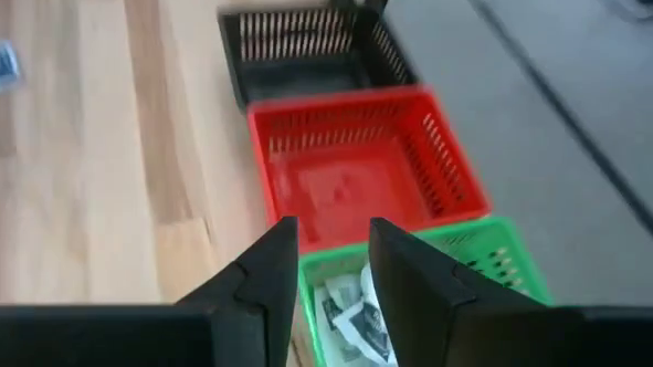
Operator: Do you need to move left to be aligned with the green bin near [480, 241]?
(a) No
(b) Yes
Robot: (a) No
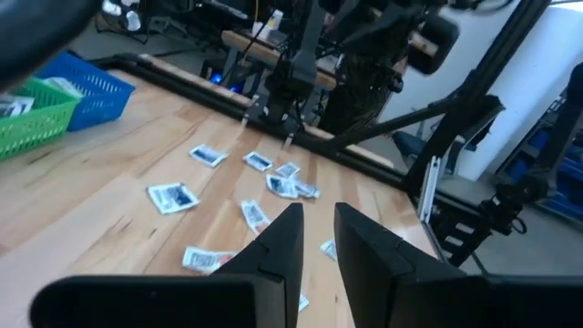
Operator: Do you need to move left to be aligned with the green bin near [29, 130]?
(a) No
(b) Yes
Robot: (b) Yes
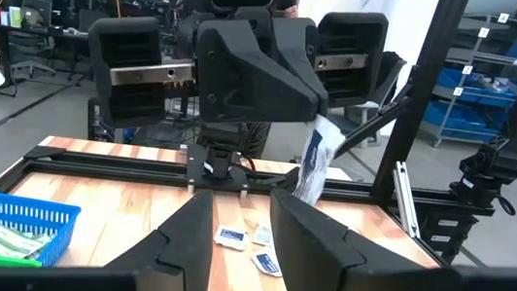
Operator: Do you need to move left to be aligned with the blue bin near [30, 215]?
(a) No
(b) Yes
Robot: (b) Yes
